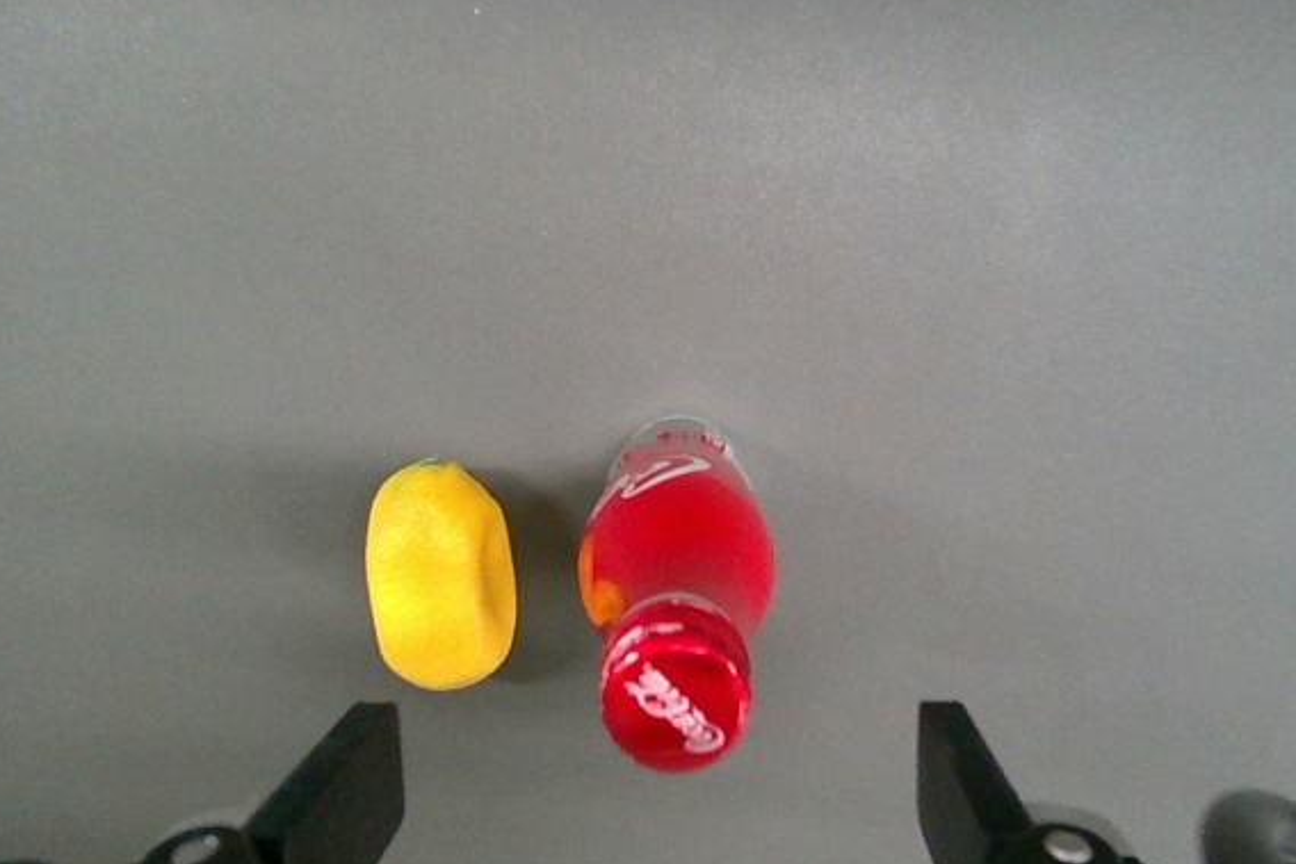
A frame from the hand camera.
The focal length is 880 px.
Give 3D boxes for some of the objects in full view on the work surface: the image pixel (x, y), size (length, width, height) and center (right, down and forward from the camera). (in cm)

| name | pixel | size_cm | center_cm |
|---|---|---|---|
| red bottle | [678, 557] | [4.5, 3.4, 18.4] | [0.6, 2.4, 23.7] |

